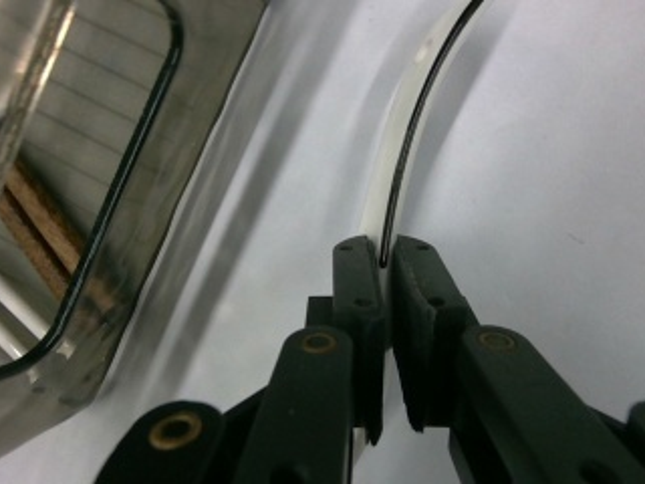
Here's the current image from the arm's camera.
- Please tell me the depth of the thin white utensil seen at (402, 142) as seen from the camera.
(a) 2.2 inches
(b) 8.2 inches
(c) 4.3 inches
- (c)
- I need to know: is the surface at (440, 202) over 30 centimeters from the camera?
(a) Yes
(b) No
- (b)
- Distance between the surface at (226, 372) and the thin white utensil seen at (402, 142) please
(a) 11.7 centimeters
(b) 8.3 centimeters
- (b)
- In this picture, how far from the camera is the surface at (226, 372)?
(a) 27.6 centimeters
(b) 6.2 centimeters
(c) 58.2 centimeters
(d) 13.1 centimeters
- (d)
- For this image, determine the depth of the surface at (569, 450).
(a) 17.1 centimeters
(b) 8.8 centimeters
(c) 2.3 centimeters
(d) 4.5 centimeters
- (d)
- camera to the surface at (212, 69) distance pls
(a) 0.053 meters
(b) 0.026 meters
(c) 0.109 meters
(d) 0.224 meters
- (c)
